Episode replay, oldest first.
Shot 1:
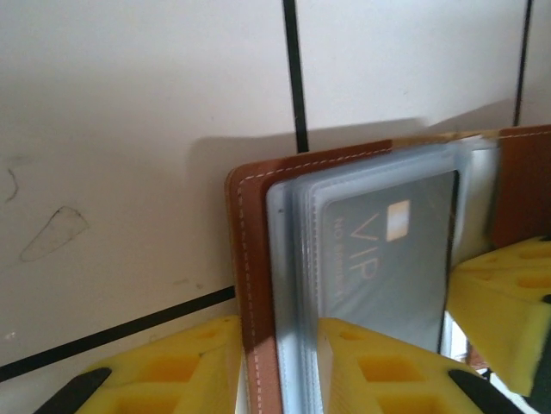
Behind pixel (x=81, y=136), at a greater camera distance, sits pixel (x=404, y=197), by 2.6 centimetres.
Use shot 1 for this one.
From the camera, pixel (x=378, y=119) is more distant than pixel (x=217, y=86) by 2.4 centimetres.
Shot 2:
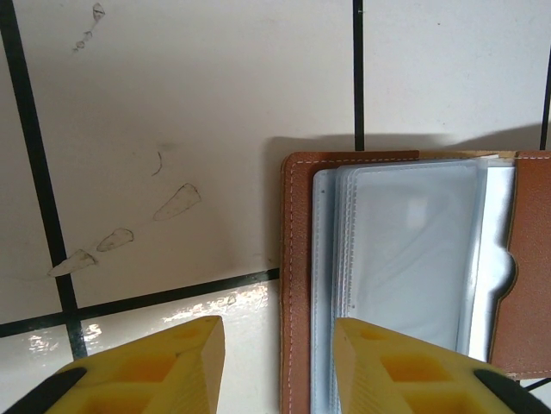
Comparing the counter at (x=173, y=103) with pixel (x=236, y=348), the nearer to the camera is the counter at (x=173, y=103).
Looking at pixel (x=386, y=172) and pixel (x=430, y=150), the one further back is pixel (x=430, y=150).
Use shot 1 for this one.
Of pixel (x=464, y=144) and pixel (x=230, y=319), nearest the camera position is pixel (x=230, y=319).
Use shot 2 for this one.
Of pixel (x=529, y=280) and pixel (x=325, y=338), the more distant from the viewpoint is pixel (x=529, y=280).
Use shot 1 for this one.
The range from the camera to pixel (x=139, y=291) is 8.7 centimetres.
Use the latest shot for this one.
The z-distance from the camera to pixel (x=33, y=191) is 9.1 centimetres.
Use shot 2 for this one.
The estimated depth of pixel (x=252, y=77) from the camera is 10.5 centimetres.
